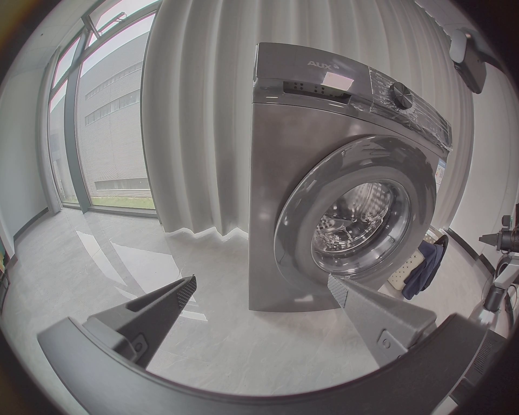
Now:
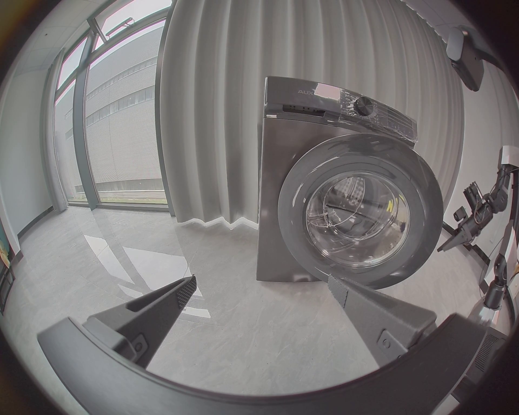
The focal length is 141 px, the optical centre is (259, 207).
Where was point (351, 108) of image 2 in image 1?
[386, 96]
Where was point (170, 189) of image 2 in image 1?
[156, 196]
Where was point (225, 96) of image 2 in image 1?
[215, 87]
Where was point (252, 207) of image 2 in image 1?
[245, 216]
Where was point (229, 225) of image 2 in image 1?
[221, 237]
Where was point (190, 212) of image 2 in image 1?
[178, 221]
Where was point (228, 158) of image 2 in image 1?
[218, 161]
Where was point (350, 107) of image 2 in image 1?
[385, 94]
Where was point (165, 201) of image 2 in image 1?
[154, 207]
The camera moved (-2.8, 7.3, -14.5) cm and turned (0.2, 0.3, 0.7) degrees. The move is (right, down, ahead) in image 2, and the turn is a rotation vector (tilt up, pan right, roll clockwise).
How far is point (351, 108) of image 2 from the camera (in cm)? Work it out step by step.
Same point in image 1: (386, 96)
Lens distortion: too large to triangulate
Depth by eye: about 31.1 cm
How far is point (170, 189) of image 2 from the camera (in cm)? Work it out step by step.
Same point in image 1: (156, 196)
Lens distortion: too large to triangulate
Depth by eye: about 94.8 cm
